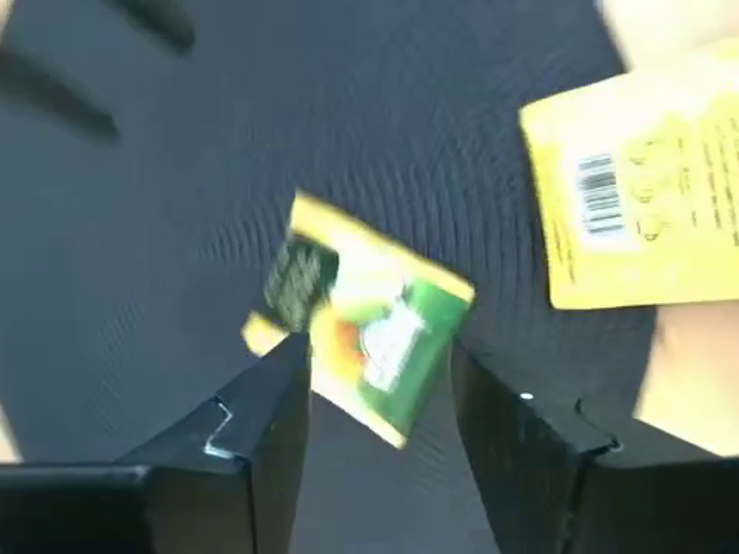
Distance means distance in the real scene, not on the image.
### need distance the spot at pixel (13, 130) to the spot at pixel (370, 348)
~10.1 inches

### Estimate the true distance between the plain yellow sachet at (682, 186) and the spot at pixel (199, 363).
~7.8 inches

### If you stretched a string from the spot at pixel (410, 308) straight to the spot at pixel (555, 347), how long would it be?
~1.9 inches

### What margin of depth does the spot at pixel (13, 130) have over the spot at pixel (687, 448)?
~8.5 inches

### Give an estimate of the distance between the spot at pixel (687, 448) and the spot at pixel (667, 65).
~4.5 inches

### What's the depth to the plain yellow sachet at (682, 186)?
~5.3 inches

